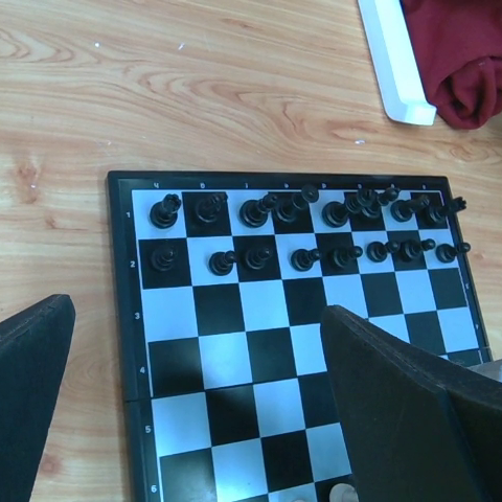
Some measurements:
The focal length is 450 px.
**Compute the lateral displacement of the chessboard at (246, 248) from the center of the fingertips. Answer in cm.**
3.1 to the right

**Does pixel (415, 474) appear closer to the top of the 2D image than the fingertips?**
no

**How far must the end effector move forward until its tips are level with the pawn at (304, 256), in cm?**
11.2

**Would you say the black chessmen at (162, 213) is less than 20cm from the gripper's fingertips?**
yes

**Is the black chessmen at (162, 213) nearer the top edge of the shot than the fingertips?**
yes

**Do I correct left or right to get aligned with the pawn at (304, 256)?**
right

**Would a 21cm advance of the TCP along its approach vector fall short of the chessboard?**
no

